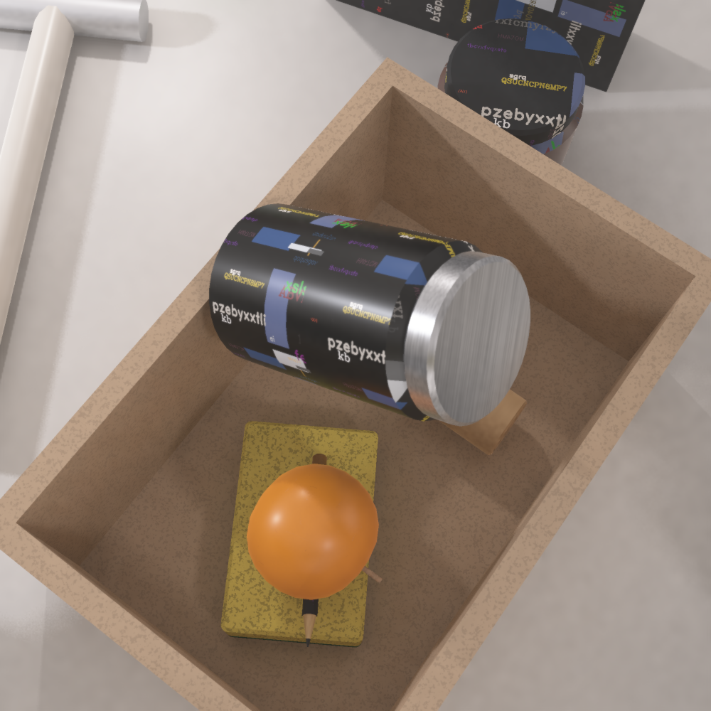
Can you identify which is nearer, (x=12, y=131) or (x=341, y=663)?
(x=341, y=663)

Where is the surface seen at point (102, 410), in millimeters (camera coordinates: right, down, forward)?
(-112, 24, 456)

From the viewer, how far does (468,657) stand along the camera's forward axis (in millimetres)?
422

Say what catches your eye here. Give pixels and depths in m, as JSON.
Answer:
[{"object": "jar", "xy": [372, 311], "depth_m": 0.402}]

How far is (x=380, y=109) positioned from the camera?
524 millimetres

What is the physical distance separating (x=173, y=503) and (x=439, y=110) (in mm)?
251

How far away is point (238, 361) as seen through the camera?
573 millimetres

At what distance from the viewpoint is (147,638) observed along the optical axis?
422mm

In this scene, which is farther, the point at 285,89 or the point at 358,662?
the point at 285,89

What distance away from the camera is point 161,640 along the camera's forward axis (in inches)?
16.62

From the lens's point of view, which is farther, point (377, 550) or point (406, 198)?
point (406, 198)

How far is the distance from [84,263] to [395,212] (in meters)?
0.188

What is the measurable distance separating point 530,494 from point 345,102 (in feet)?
0.898

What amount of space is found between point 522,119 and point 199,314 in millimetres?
200

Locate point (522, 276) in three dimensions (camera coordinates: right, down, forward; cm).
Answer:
(9.6, -4.6, 59.3)

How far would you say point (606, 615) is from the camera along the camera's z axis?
0.547 m

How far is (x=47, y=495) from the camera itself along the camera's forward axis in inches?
17.72

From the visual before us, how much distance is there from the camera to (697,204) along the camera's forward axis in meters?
0.635
